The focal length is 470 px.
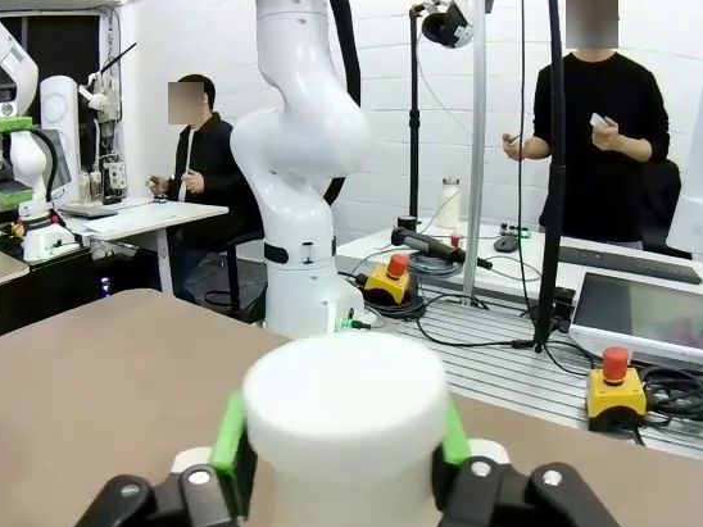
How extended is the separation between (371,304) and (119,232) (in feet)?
3.492

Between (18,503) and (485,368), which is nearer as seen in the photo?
(18,503)

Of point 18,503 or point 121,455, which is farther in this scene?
point 121,455

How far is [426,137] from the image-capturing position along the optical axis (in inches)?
105.86

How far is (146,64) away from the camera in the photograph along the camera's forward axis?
12.640 ft

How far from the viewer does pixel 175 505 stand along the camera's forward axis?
93 mm

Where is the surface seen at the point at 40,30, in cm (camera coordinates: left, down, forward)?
(302.2, -234.9, 341.4)

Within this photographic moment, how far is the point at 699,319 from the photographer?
70.8cm

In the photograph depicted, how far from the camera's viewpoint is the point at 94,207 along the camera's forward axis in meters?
2.065

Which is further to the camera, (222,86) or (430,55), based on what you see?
(222,86)

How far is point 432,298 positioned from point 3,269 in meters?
1.320

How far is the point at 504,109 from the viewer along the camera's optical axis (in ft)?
7.890

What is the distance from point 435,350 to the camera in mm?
769

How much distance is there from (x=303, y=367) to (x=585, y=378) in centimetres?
67.0

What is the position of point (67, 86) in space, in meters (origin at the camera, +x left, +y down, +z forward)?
(2.543, -1.635, 3.431)

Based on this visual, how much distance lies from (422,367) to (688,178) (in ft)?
3.252

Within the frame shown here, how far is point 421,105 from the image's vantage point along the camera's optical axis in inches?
104.44

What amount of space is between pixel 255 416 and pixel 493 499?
0.196 feet

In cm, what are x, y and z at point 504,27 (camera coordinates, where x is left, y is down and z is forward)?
(-85.9, -132.4, 227.1)

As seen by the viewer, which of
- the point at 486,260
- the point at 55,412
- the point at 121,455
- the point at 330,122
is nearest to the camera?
the point at 121,455

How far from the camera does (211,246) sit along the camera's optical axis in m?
2.274

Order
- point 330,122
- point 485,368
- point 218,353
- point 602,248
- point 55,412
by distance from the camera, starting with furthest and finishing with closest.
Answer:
point 602,248
point 485,368
point 330,122
point 218,353
point 55,412

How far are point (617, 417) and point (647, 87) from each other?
123.9cm
